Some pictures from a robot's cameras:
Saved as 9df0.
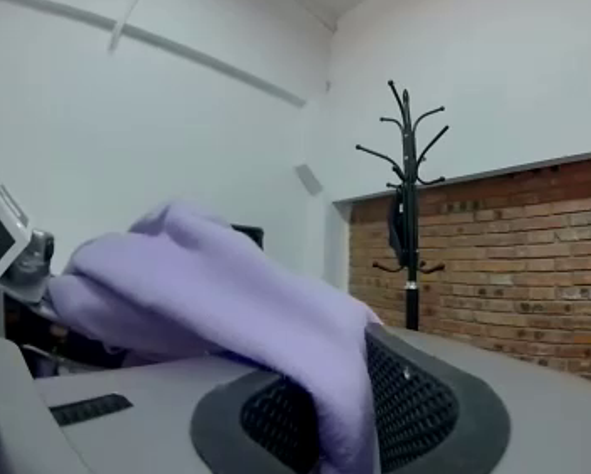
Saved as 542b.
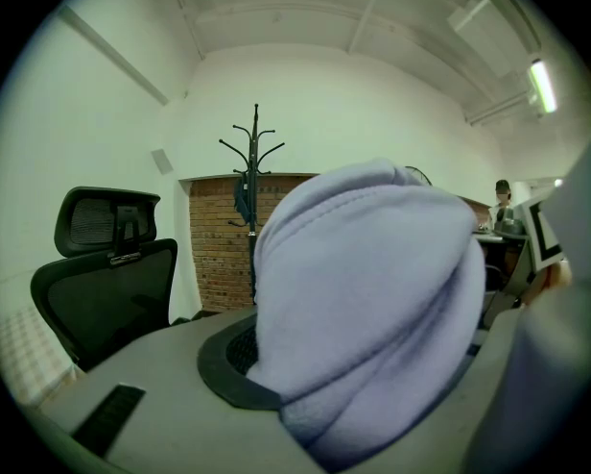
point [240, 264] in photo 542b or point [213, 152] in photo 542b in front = point [213, 152] in photo 542b
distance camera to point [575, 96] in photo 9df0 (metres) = 0.47
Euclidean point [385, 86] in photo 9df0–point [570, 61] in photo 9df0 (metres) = 0.98
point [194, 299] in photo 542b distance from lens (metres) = 1.25
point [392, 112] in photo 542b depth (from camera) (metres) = 0.99
